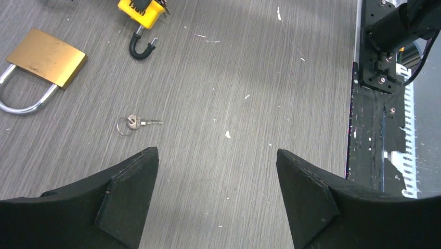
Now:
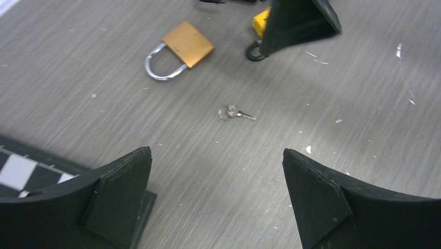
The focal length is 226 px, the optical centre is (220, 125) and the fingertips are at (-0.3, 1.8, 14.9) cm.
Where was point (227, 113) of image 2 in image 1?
[129, 125]
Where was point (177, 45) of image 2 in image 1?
[33, 63]
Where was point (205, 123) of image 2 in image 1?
[106, 146]
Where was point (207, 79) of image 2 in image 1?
[91, 93]
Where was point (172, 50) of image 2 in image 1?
[28, 71]
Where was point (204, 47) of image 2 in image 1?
[73, 58]
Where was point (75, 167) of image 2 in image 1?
out of view
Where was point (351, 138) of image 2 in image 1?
[263, 109]
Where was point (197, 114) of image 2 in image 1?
[93, 138]
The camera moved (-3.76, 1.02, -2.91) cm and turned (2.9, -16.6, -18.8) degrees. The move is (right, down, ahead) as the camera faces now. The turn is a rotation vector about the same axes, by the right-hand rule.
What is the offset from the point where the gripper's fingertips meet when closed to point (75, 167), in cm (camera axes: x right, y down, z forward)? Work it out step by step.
Match in image 1: out of view, so can't triangulate
Depth by eye ≈ 28.5 cm
Right of the camera ≈ -18.5 cm
Down from the camera ≈ 5.4 cm
Offset = (right, down, depth) - fingertips = (-18.5, 5.4, 28.5) - (-0.3, 1.8, 14.9) = (-18.2, 3.6, 13.6) cm
Between the fingers? no
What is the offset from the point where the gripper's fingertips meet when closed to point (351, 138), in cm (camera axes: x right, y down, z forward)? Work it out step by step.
Match in image 1: (263, 109)
Lens distortion: small, but the point shifts too little to triangulate reliably
Depth by eye ≈ 32.7 cm
Right of the camera = (x - centre x) × depth / focal length = (351 - 220) × 32.7 / 226 = 19.0 cm
Down from the camera = (y - centre y) × depth / focal length = (138 - 125) × 32.7 / 226 = 1.9 cm
Offset = (right, down, depth) - fingertips = (19.0, 1.9, 32.7) - (-0.3, 1.8, 14.9) = (19.3, 0.1, 17.8) cm
Between the fingers? no
